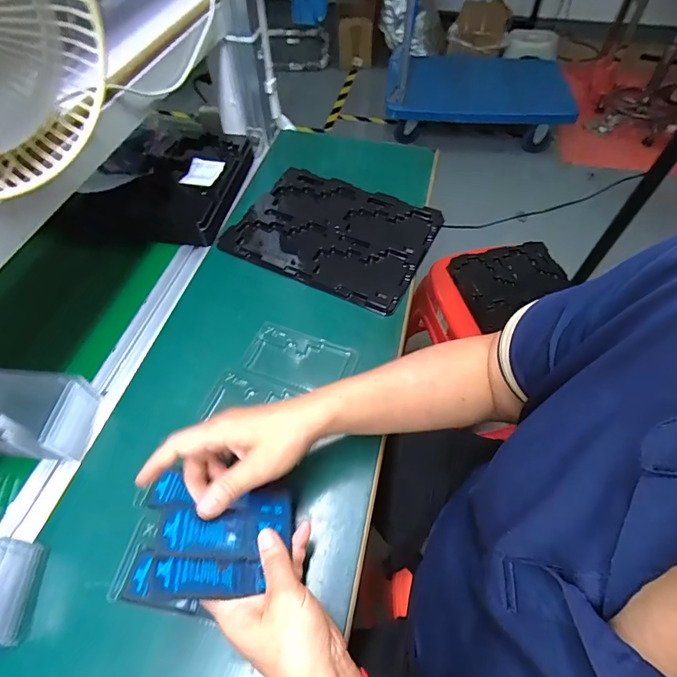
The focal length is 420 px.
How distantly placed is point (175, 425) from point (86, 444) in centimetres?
8.8

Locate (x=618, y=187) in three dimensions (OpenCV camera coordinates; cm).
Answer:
(63.0, -33.9, 94.2)

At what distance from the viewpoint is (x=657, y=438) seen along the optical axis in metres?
0.180

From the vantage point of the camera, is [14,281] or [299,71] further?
[299,71]

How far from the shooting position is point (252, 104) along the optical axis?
2.311 feet

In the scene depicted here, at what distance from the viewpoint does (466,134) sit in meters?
1.945

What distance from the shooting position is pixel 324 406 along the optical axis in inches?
13.95

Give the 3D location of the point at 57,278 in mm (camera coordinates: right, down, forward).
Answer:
(-440, -94, 657)

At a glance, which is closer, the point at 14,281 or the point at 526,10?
the point at 14,281

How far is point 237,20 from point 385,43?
2222mm

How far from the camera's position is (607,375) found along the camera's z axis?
0.238 m

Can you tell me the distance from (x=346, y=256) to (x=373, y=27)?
2.330 m

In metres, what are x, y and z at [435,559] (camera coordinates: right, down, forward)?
(0.094, 0.214, 0.405)

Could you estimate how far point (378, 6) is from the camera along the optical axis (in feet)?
7.347

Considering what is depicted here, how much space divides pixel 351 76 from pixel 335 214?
2.175m

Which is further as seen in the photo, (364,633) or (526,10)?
(526,10)

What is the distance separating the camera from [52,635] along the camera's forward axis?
344mm

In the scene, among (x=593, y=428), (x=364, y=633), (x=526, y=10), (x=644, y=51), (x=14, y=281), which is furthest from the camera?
(x=526, y=10)

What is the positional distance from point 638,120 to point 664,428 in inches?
86.37

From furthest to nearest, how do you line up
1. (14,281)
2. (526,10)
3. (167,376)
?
(526,10), (14,281), (167,376)

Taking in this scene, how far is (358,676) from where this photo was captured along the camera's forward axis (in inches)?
11.58

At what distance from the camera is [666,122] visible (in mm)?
1810

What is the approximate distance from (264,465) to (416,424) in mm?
153
